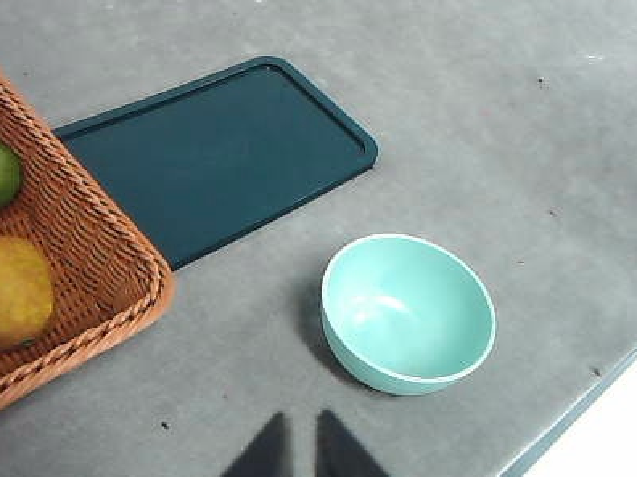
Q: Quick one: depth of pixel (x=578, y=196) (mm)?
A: 680
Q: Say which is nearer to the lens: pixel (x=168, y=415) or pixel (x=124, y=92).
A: pixel (x=168, y=415)
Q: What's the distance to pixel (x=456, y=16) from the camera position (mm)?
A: 837
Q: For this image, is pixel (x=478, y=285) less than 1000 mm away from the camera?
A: yes
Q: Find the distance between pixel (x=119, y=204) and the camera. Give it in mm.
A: 556
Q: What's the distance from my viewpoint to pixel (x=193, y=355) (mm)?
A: 488
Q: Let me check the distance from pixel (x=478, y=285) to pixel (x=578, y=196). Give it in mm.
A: 232
